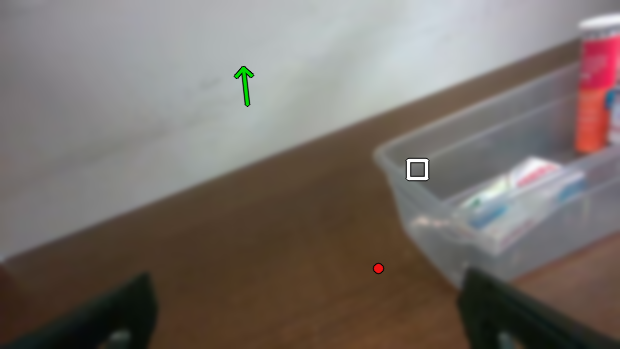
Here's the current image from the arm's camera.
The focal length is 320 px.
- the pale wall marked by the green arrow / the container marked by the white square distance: 36.8 cm.
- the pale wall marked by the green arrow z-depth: 55.3 cm.
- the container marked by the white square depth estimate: 33.0 cm.
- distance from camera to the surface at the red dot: 31.5 cm.
